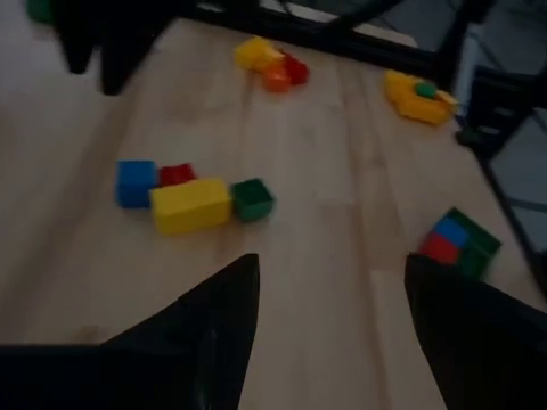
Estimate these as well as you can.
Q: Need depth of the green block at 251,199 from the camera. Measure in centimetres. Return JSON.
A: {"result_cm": 33.8}
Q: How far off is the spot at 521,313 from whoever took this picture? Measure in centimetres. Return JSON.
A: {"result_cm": 6.5}
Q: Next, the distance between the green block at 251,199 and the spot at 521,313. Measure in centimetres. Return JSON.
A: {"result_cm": 28.2}
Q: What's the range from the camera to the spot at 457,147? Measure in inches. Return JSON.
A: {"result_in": 20.6}
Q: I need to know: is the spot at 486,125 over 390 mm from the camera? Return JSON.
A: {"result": true}
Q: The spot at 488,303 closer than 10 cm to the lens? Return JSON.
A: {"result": true}
